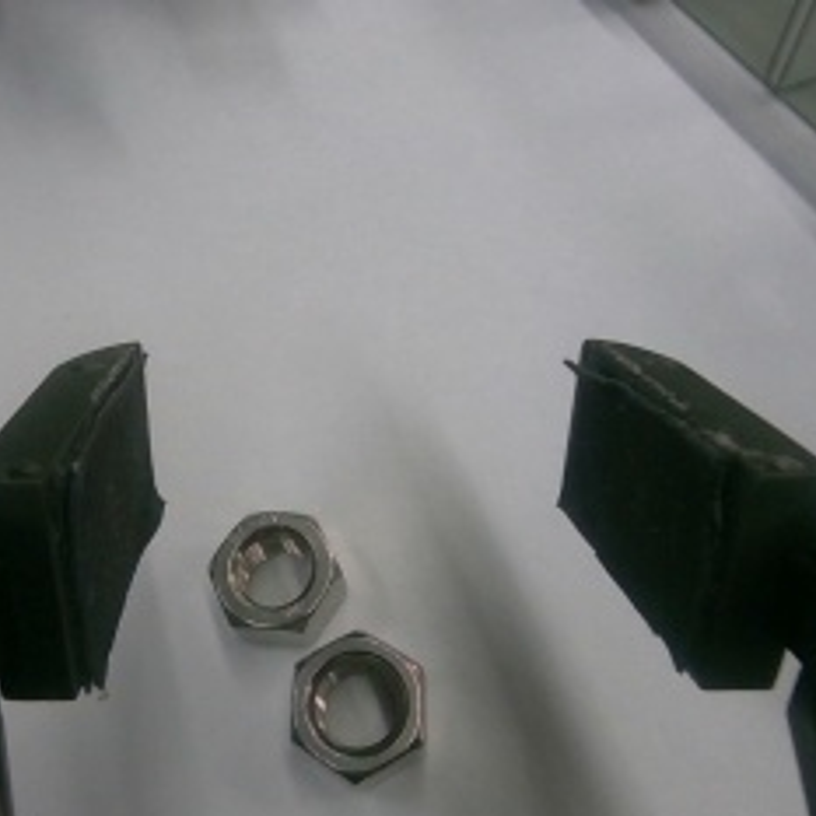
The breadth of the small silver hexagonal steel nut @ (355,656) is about 0.8 in.
